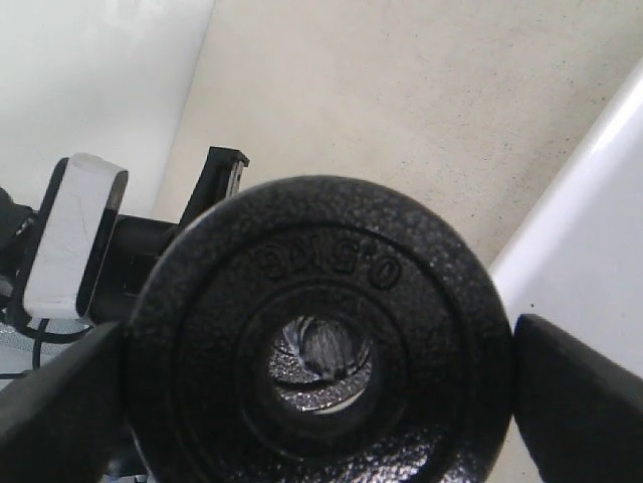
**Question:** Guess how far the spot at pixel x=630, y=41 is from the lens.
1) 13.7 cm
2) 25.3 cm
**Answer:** 2)

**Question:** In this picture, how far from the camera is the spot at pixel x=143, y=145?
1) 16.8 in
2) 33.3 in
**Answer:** 2)

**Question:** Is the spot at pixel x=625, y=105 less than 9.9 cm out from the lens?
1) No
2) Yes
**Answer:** 1)

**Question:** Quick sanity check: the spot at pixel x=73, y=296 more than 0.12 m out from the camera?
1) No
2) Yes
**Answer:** 2)

